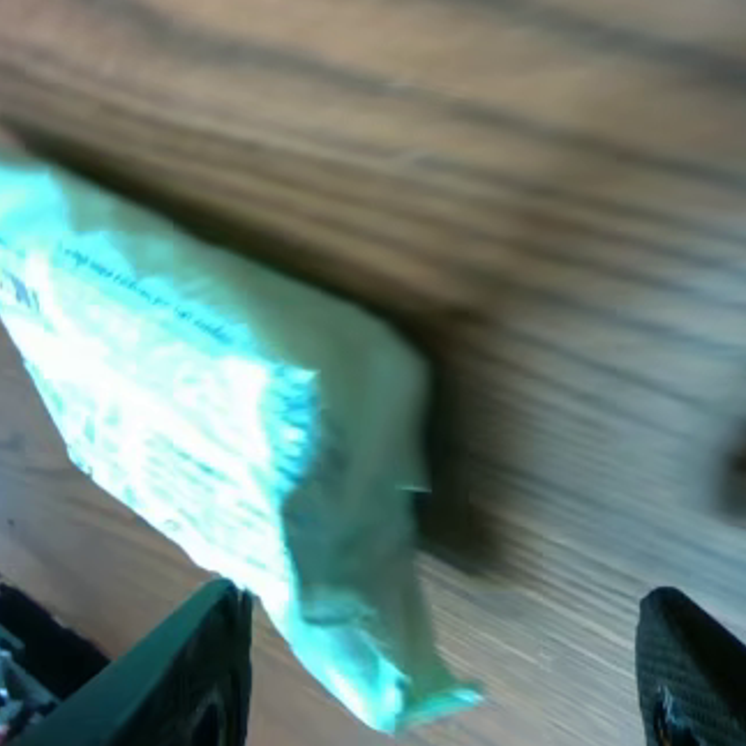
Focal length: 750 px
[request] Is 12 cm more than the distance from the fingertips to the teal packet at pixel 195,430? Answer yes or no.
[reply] Yes
